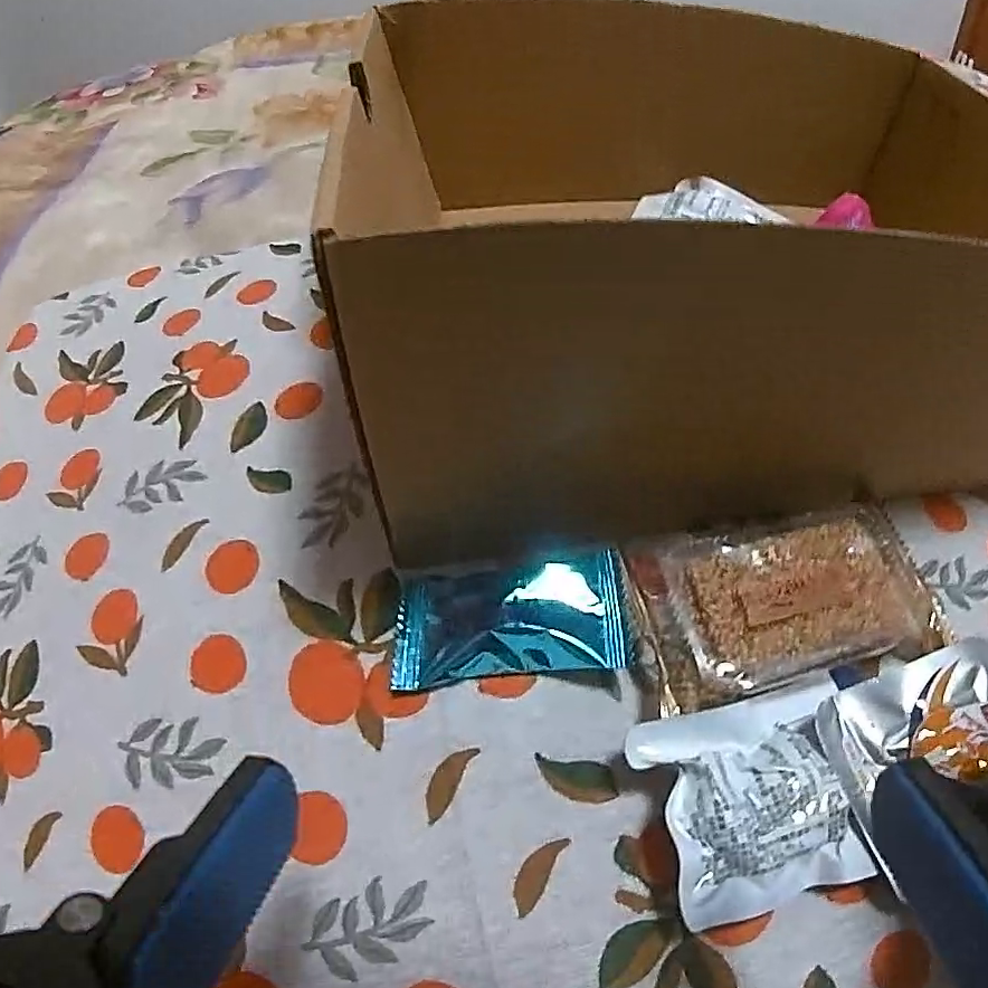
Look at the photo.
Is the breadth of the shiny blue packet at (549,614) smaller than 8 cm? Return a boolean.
true
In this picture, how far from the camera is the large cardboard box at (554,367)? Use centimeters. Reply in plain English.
From the viewpoint of this photo, the large cardboard box at (554,367) is 15.3 cm away.
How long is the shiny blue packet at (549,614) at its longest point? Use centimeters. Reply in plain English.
The span of the shiny blue packet at (549,614) along its longest direction is 6.9 cm.
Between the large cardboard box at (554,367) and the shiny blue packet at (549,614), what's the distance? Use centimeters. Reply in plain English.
As the crow flies, the large cardboard box at (554,367) to the shiny blue packet at (549,614) is 7.6 cm.
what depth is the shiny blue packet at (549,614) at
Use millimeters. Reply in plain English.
The distance between the lens and the shiny blue packet at (549,614) is 200 mm.
